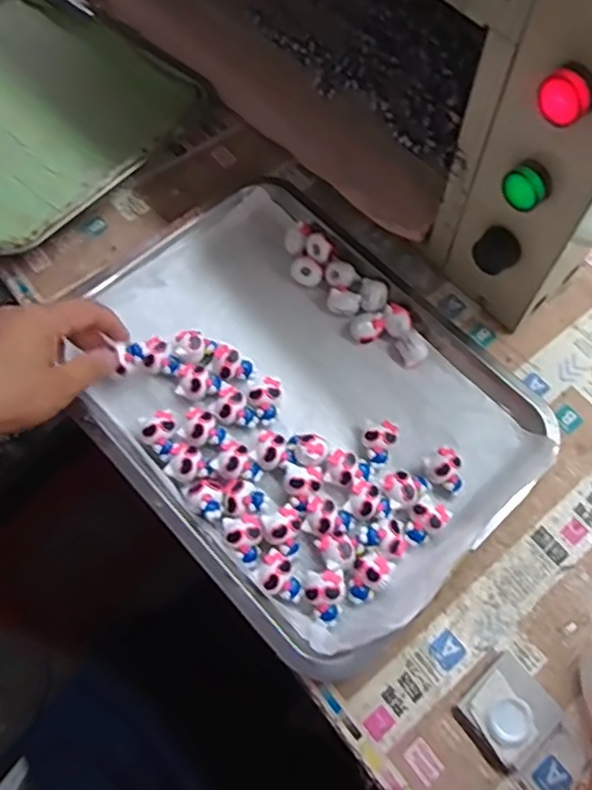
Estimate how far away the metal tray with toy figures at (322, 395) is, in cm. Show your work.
Endpoints: (124, 267), (443, 586)
Real size ≈ 34.3 cm
Size in pixels = √((443 - 124)² + (586 - 267)²) = 451 px
Focal length ≈ 620 px
Distance = focal length · real size / size in pixels = 620 · 34.3 / 451 = 47.2 cm
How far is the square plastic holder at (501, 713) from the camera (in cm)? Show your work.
Endpoints: (476, 680), (540, 744)
Real size ≈ 5.8 cm
Size in pixels = √((540 - 476)² + (744 - 680)²) = 91 px
Distance = focal length · real size / size in pixels = 620 · 5.8 / 91 = 39.5 cm
